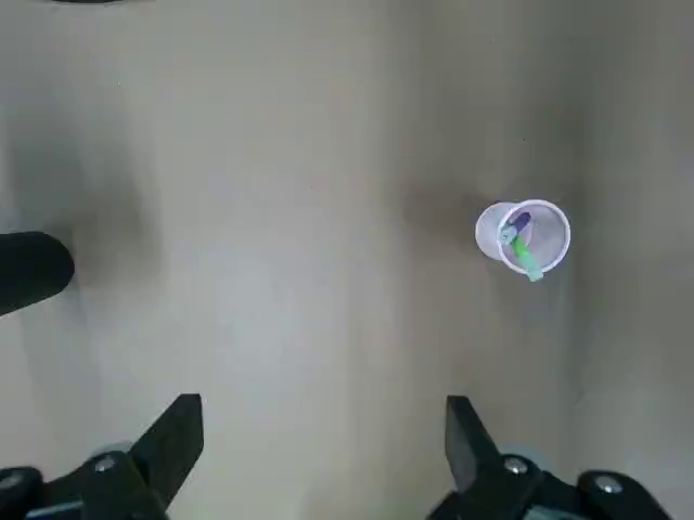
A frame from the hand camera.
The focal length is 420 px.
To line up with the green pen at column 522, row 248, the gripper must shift right.
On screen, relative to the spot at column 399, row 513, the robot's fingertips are higher.
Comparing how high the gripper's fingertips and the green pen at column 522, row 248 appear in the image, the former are lower.
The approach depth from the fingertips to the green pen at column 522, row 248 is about 386 millimetres.
